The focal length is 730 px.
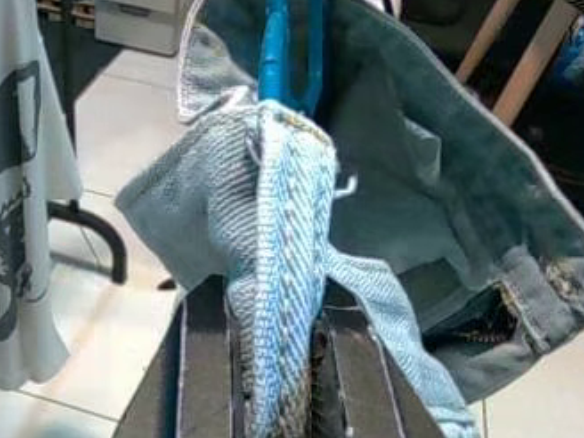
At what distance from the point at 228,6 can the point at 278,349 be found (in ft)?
0.566

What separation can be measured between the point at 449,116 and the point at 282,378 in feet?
0.603

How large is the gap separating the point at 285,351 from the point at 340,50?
190 millimetres

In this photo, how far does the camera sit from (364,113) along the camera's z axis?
0.840 ft

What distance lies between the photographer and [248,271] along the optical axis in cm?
9.9

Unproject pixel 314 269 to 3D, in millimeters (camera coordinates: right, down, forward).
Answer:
(3, 6, 88)

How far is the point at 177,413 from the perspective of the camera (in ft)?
0.247

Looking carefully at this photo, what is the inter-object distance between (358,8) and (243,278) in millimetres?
179

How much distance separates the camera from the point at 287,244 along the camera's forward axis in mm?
87

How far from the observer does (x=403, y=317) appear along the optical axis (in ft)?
0.380

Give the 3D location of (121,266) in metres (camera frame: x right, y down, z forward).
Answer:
(-0.318, 0.086, 1.328)

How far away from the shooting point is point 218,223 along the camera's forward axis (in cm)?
11.5

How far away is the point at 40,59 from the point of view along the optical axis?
70.0 cm

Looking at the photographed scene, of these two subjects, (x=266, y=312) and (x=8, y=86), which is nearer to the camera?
(x=266, y=312)

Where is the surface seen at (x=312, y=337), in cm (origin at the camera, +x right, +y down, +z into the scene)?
(0.2, 1.4, 8.8)

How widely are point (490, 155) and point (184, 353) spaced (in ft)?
0.609

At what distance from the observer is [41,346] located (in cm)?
87.7

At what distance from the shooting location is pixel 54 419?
3.516 feet
